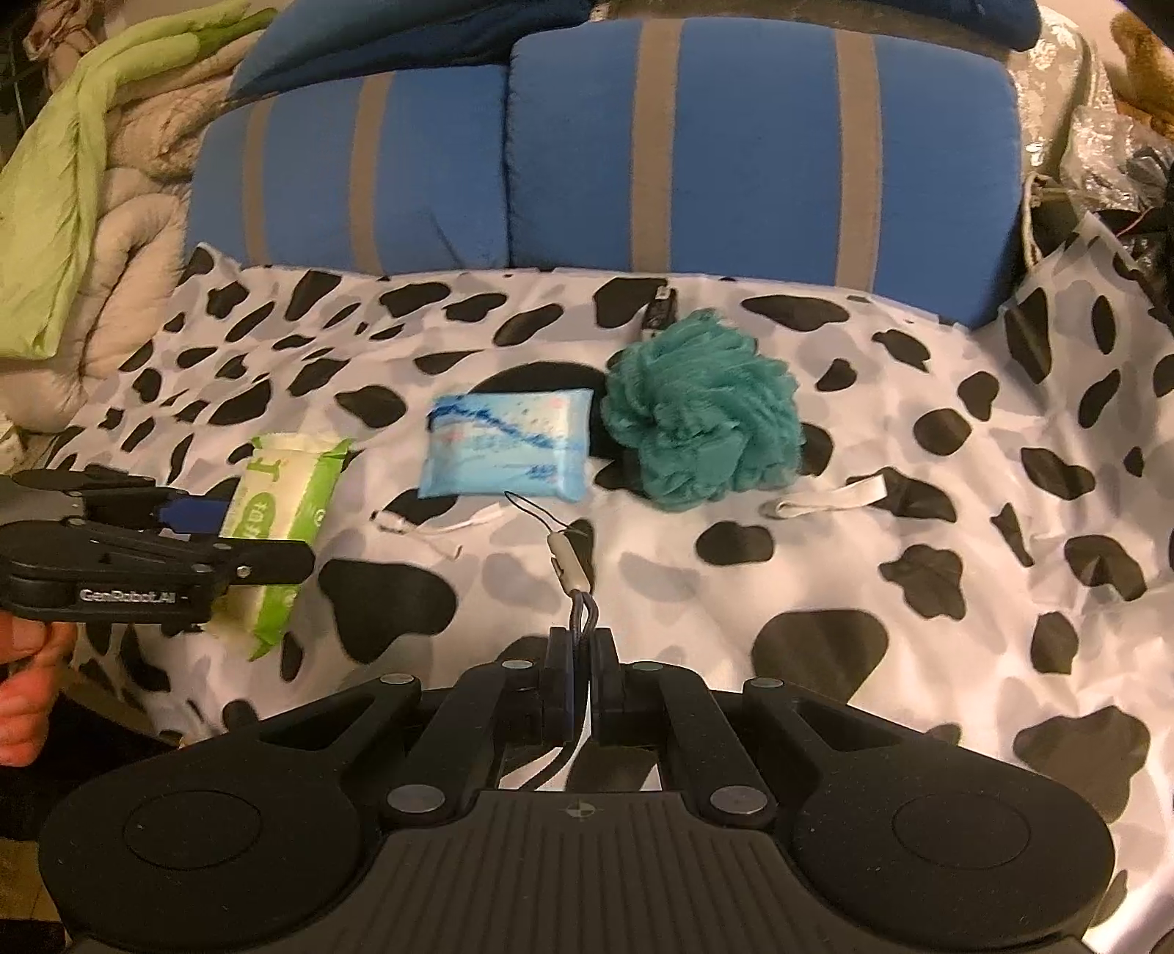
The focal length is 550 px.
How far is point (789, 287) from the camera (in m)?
0.52
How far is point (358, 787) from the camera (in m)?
0.06
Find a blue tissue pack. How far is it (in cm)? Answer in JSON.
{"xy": [523, 445], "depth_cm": 38.3}
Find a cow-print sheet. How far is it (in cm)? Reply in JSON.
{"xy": [992, 607], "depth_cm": 26.2}
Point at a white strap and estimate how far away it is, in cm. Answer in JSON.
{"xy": [858, 494], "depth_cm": 33.8}
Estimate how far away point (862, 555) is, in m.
0.30
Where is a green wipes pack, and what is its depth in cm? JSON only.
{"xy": [291, 472], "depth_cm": 22.6}
